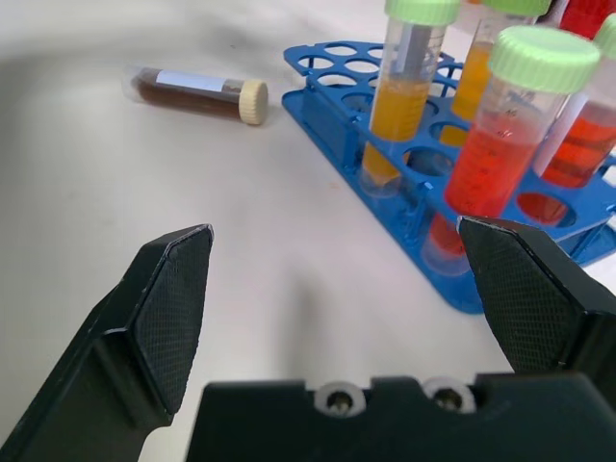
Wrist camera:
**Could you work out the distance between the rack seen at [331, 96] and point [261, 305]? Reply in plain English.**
The 3D distance between the rack seen at [331, 96] and point [261, 305] comes to 14.4 centimeters.

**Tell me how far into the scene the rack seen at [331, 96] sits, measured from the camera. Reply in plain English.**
The distance between the lens and the rack seen at [331, 96] is 24.5 centimeters.

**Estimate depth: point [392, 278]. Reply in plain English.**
The depth of point [392, 278] is 19.6 centimeters.

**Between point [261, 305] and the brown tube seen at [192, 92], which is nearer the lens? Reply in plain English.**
The brown tube seen at [192, 92] and point [261, 305] differ in depth, and the closer of them is point [261, 305].

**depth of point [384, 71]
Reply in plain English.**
The distance between the lens and point [384, 71] is 19.3 centimeters.

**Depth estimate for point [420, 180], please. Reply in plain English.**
The distance between the lens and point [420, 180] is 18.4 centimeters.

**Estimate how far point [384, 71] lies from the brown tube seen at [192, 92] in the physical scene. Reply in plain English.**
The real-world distance between the brown tube seen at [192, 92] and point [384, 71] is approximately 15.5 centimeters.

